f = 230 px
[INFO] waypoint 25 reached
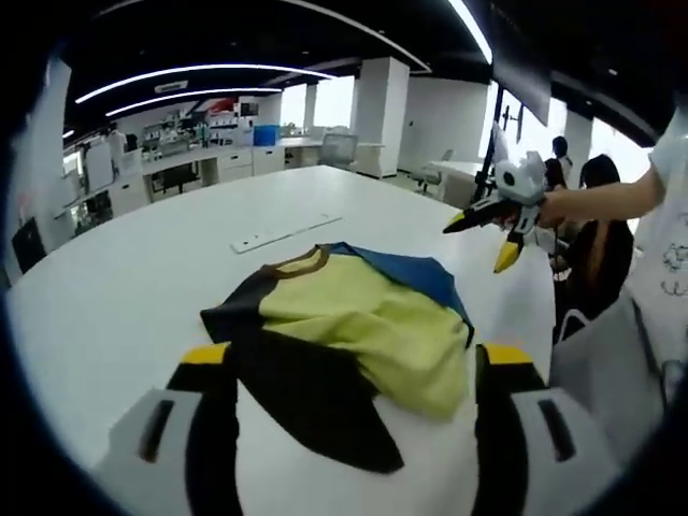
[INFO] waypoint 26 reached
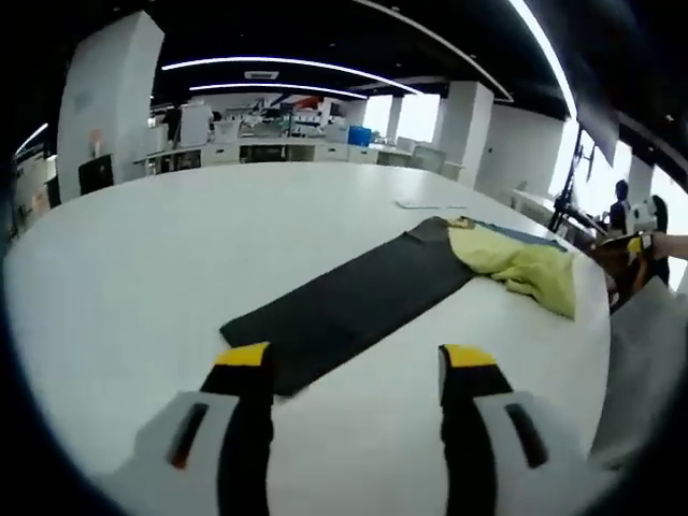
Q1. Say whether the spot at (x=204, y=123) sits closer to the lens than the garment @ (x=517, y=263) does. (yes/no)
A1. No.

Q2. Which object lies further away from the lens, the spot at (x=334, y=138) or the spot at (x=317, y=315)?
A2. The spot at (x=334, y=138).

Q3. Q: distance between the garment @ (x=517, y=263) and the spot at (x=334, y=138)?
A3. 305 centimetres.

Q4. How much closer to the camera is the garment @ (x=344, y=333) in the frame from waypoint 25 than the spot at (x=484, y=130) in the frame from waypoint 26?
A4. 342 centimetres.

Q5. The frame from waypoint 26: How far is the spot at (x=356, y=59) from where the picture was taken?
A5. 364 centimetres.

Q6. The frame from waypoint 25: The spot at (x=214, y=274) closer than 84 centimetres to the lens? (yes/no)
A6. Yes.

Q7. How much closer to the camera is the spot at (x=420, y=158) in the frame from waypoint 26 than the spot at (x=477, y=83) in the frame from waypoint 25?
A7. 50 centimetres.

